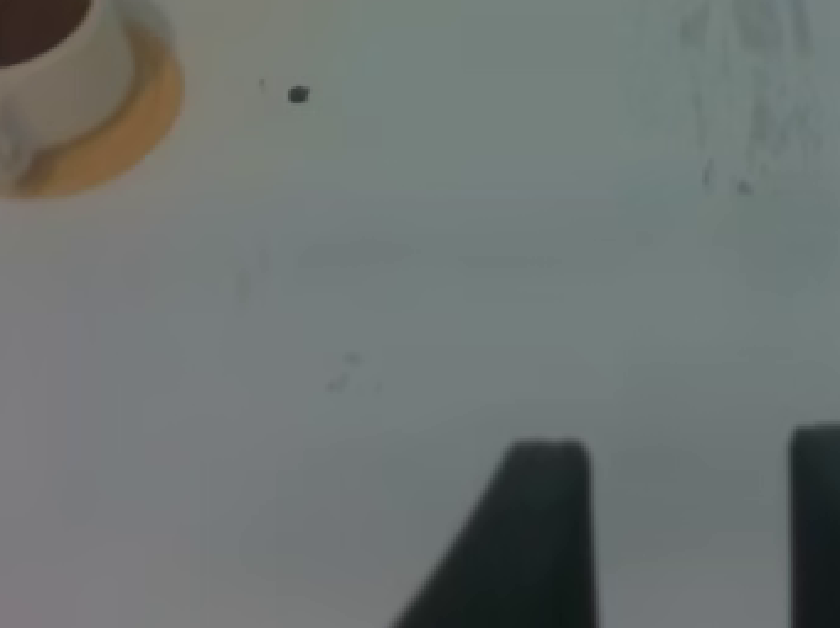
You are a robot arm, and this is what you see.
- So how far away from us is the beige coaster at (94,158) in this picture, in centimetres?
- ~44.4 cm
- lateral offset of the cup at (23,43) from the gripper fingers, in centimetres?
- left: 17.9 cm
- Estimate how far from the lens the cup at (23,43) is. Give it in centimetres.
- ~44.4 cm
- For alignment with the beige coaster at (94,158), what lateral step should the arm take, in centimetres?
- left: 15.8 cm
